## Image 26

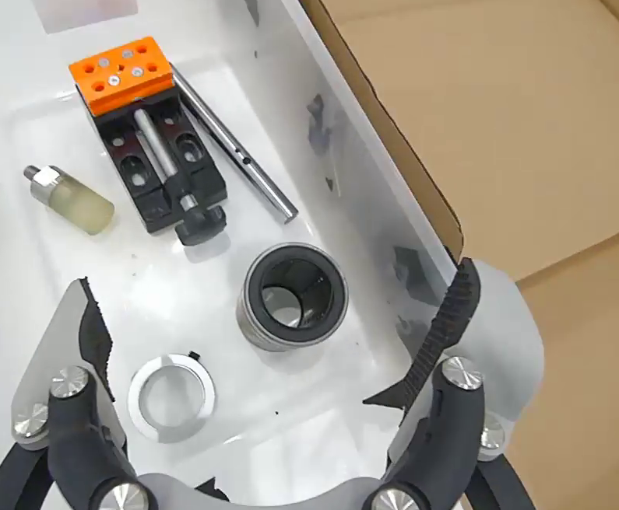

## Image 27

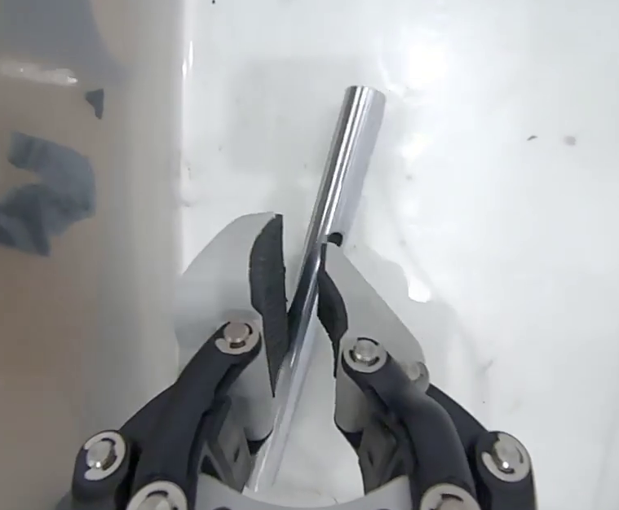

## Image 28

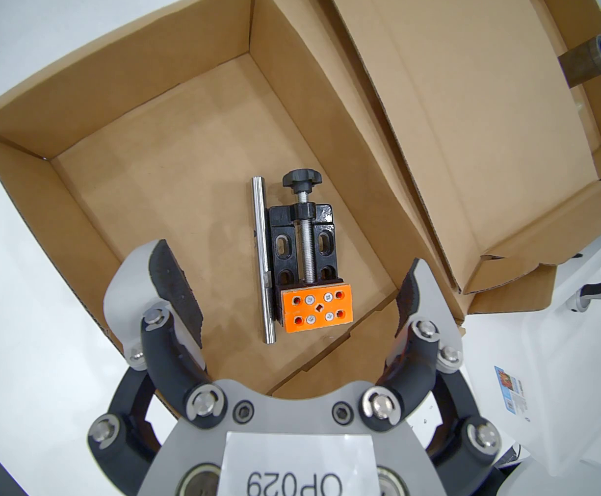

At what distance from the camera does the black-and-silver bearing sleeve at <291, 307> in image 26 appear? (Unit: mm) 243mm
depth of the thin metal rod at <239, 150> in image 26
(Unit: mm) 267mm
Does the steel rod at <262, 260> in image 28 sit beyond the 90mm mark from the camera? Yes
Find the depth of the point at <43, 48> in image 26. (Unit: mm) 233mm
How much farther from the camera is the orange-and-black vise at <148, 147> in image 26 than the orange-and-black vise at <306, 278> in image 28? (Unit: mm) 43mm
